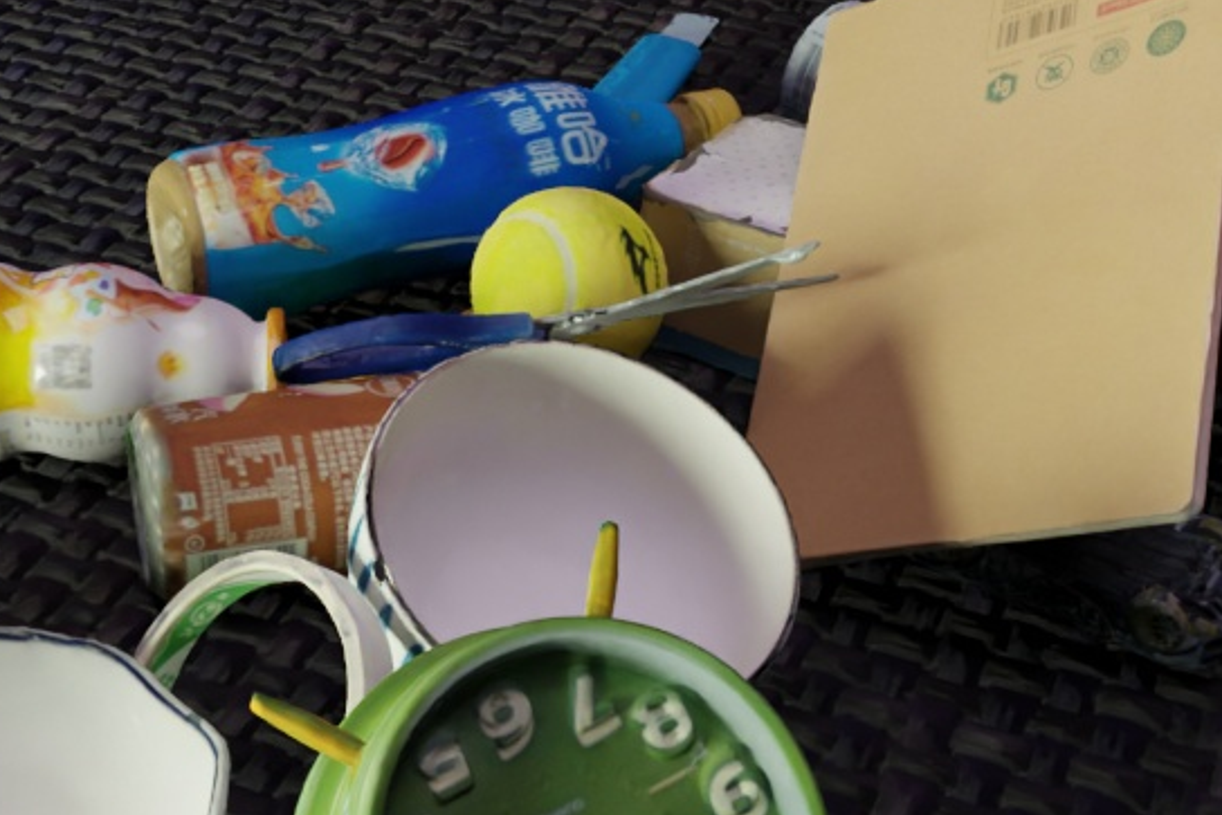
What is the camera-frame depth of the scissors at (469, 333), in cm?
62.3
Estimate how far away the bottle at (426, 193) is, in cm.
73.5
